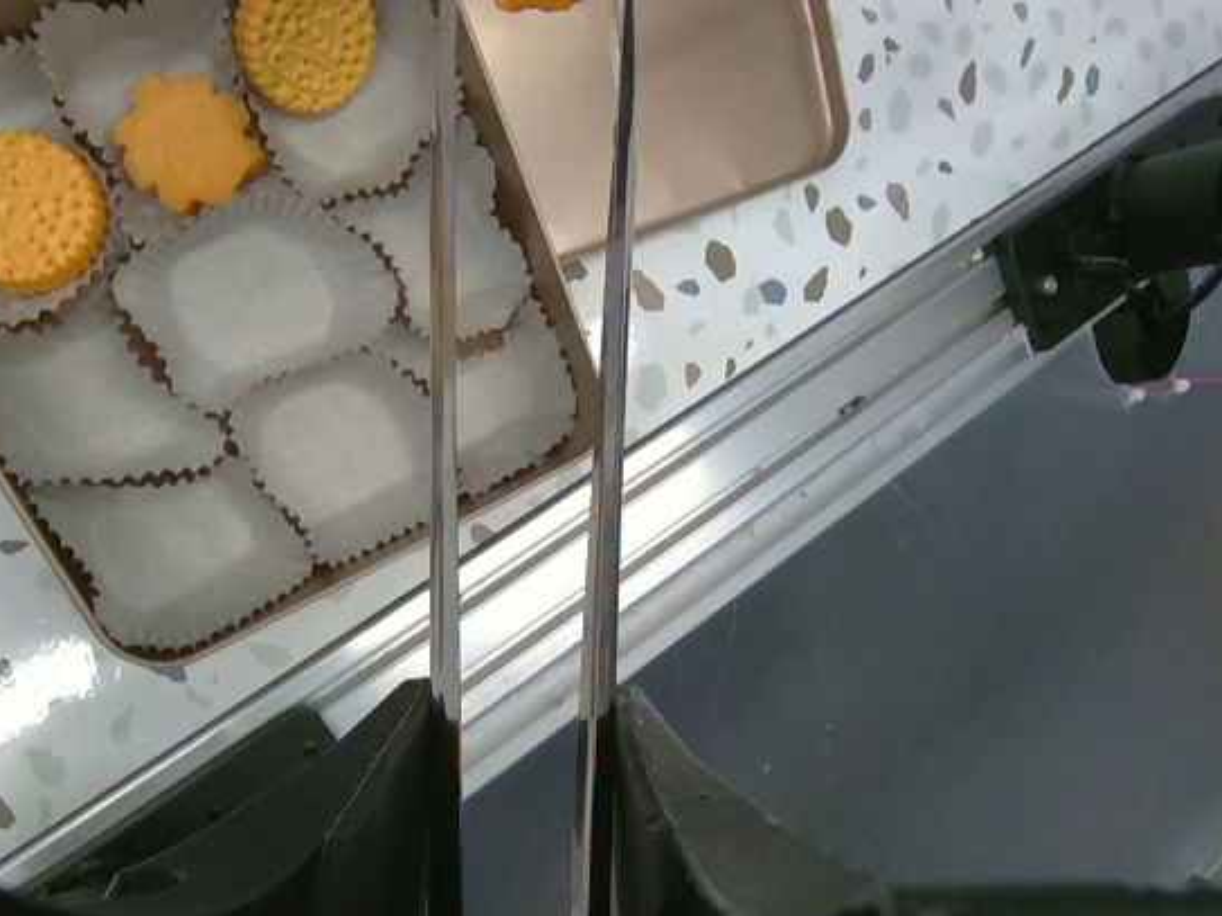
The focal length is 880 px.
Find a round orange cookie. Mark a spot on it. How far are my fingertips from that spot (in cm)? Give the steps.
Where the fingertips would meet: pixel (521, 692), depth ~ 14.8 cm
Round orange cookie: pixel (302, 50), depth ~ 28.4 cm
Ahead = object depth - fingertip depth = 28.4 - 14.8 = 13.6 cm
Right of the fingertips ~ -7.9 cm
Down from the fingertips ~ -18.7 cm
Straight-line distance = sqrt(ahead**2 + right**2 + down**2) = sqrt(13.6**2 + (-7.9)**2 + (-18.7)**2) = 24.4 cm
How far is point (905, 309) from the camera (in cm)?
44.3
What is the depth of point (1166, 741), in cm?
60.1
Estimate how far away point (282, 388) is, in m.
0.318
